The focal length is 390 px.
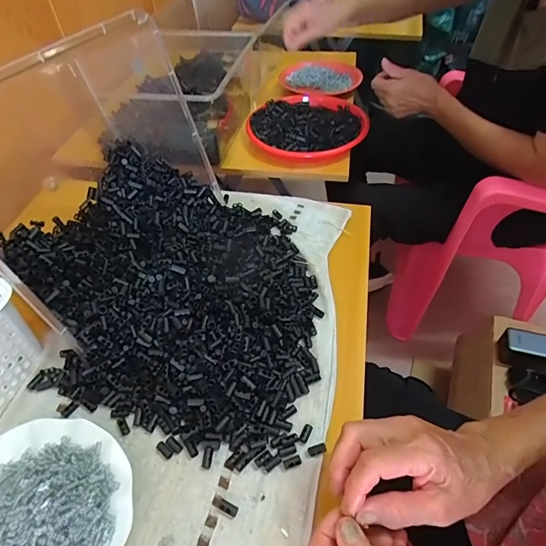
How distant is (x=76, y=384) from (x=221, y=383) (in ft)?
0.551

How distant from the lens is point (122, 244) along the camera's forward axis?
0.564 meters

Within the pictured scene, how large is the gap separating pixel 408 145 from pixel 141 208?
602 millimetres

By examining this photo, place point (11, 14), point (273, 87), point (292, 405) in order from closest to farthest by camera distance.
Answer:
point (292, 405) < point (11, 14) < point (273, 87)

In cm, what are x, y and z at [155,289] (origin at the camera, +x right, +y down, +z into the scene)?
(-14.4, 2.0, 47.6)

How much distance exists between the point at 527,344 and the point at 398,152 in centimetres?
48.8

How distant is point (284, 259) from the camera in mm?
561

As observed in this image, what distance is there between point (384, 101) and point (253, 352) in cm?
55.0

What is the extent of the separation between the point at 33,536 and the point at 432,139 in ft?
2.845

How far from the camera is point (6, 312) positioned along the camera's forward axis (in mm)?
412

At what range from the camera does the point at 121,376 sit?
1.461ft

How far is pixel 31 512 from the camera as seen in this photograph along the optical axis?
32.7 cm

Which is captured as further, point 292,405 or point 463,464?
point 292,405

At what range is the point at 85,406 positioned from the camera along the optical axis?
43.5cm

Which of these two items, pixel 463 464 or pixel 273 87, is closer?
pixel 463 464

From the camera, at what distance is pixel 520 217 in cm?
73.4

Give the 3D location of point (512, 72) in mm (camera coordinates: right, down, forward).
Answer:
(394, -329, 641)

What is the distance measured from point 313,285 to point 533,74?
19.81 inches

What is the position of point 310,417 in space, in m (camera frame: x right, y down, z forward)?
(0.041, 0.156, 0.419)

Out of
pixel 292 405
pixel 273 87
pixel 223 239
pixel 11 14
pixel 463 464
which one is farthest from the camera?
pixel 273 87

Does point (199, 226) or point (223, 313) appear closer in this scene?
point (223, 313)

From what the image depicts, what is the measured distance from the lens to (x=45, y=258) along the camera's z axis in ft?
1.562

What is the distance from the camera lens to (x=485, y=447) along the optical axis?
12.69 inches
